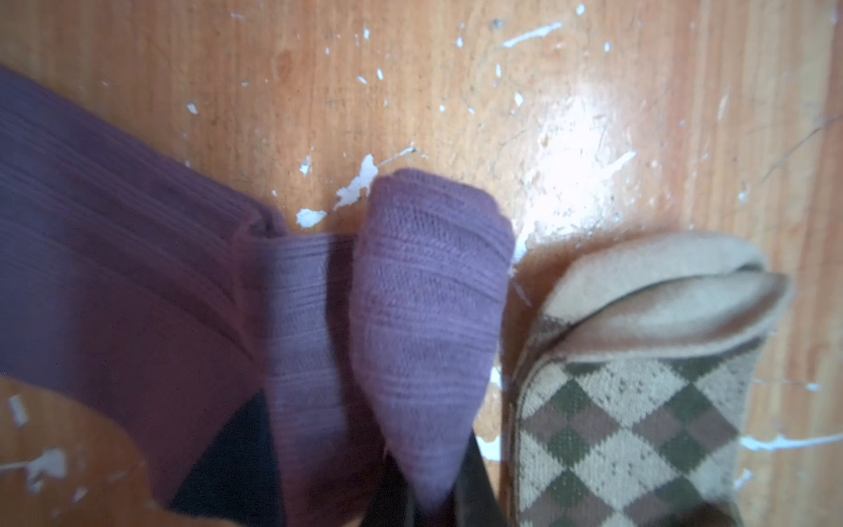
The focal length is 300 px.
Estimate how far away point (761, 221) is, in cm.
11.0
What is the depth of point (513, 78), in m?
0.101
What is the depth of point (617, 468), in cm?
10.6
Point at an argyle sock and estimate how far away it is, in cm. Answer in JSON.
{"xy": [660, 313], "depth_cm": 8.3}
